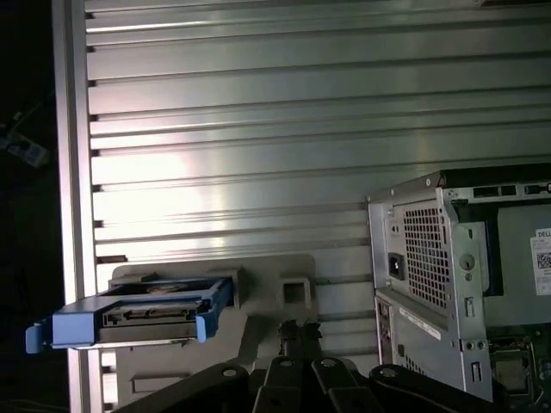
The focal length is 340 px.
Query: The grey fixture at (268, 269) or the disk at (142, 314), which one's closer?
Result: It's the disk.
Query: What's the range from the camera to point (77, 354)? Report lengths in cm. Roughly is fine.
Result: That's 37 centimeters.
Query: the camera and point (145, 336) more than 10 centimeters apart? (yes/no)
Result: yes
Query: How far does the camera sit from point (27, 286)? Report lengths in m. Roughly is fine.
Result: Roughly 1.17 meters from the viewpoint.
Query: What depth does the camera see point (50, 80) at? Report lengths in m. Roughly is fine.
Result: Close to 1.22 meters.
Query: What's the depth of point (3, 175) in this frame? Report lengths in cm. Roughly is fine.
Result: That's 119 centimeters.
